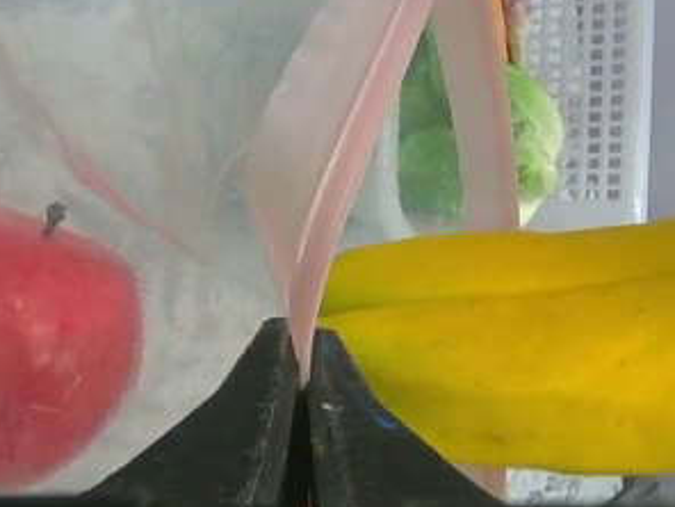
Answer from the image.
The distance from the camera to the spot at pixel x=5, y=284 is 26.7 cm.
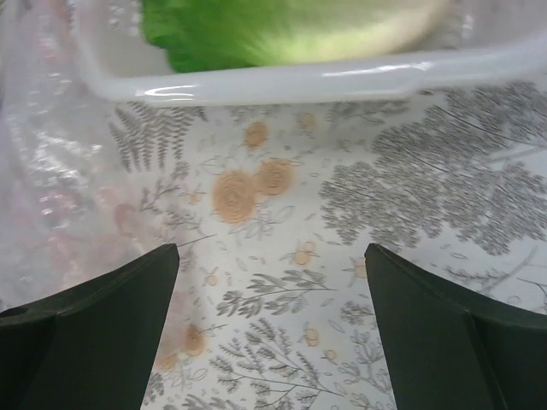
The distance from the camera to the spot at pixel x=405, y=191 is 22.7 cm.
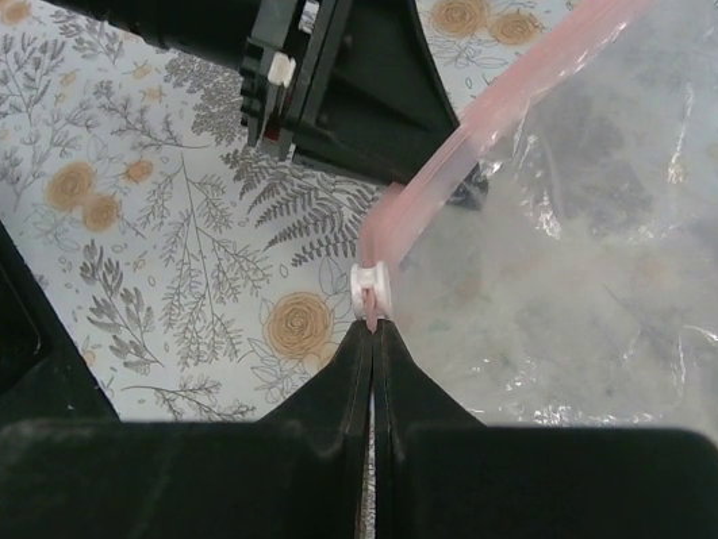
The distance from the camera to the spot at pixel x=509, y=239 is 29.5 cm.
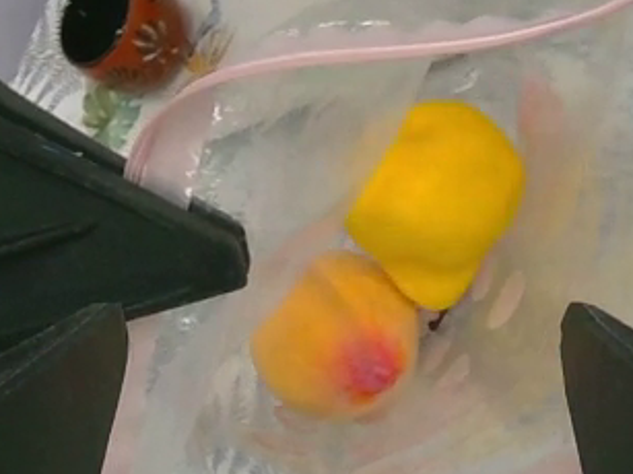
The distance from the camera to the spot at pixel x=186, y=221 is 18.4 cm.
